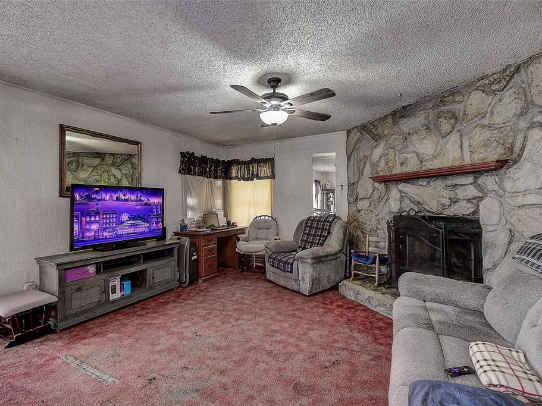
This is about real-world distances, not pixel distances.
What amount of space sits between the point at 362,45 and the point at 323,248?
8.24 ft

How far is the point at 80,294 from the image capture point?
110 inches

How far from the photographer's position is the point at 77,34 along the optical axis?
77.4 inches

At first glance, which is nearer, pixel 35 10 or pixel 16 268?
pixel 35 10

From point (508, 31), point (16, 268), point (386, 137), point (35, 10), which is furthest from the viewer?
point (386, 137)

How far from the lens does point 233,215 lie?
578 cm

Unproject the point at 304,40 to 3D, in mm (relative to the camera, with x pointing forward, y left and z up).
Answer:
(2098, -249, 1209)

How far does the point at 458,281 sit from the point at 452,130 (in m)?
1.77

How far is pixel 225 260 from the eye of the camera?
5321 millimetres

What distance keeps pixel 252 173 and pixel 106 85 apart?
3.06 m

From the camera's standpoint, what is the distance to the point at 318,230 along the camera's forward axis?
4.44 meters

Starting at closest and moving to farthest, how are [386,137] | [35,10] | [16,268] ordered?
[35,10], [16,268], [386,137]

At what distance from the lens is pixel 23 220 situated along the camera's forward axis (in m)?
2.82

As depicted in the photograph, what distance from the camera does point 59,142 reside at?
10.2 feet

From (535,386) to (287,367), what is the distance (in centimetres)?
140

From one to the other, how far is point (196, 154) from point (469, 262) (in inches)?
171

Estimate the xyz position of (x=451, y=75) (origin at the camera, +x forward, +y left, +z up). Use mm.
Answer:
(2744, -1727, 1224)

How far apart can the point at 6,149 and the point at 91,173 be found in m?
0.83

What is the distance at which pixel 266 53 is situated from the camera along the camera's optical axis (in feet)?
7.48

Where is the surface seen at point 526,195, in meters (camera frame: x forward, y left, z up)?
(2.52, -2.22, 0.07)

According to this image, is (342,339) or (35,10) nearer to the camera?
(35,10)

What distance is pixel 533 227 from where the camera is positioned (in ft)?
8.07

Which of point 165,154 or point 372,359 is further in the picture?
point 165,154
